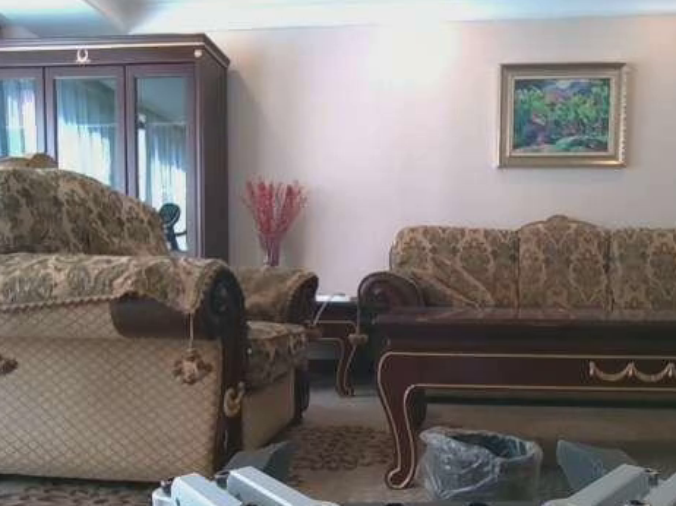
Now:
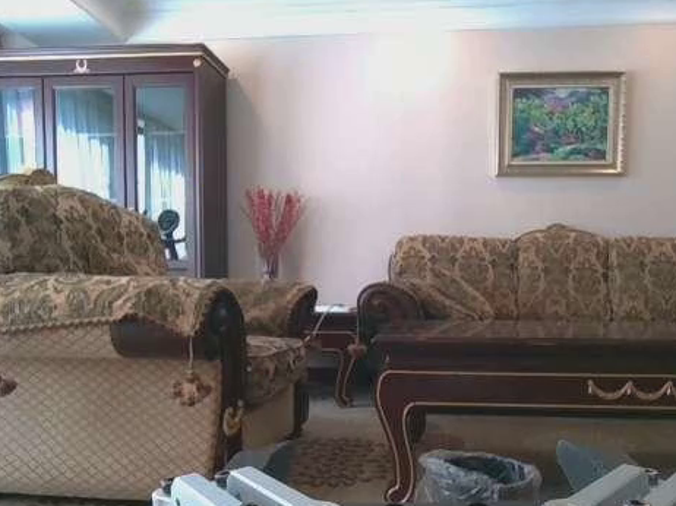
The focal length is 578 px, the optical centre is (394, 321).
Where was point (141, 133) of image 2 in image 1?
[142, 126]
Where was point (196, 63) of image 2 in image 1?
[197, 54]
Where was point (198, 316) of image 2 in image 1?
[198, 294]
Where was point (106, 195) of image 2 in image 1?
[106, 183]
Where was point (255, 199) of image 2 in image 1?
[256, 191]
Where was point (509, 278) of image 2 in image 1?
[510, 269]
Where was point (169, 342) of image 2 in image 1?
[169, 322]
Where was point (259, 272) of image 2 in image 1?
[260, 263]
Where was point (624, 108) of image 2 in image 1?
[625, 100]
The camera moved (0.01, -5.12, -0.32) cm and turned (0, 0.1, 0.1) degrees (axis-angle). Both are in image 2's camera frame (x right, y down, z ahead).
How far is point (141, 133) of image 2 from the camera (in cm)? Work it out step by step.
Same point in image 1: (142, 126)
Lens distortion: small
Corrected for the turn = (142, 126) rotated by (0, -0.1, -0.1) degrees = (140, 126)
Shift in y = 126 − 133 = -7 px, too small to triangulate
Estimated depth ≈ 342.9 cm
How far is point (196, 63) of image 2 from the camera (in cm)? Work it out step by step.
Same point in image 1: (197, 54)
Lens distortion: small
Corrected for the turn = (197, 54) rotated by (0, -0.1, -0.1) degrees = (195, 54)
Shift in y = 54 − 63 = -9 px, too small to triangulate
Estimated depth ≈ 331.9 cm
